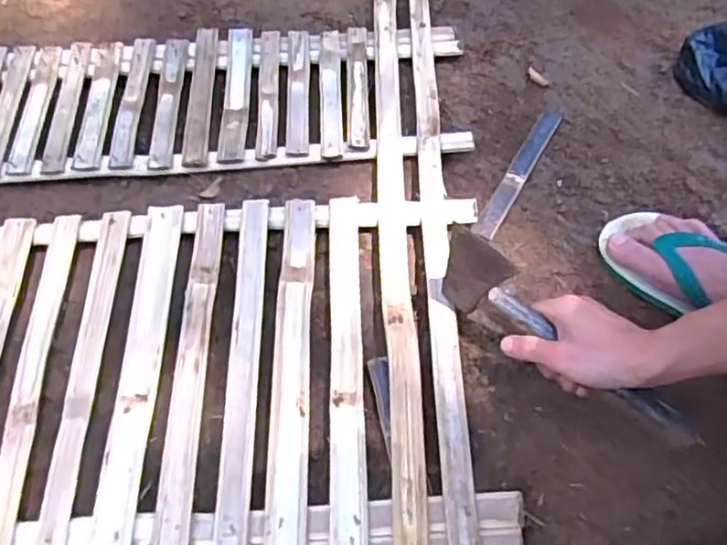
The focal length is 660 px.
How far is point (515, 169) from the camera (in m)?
0.777
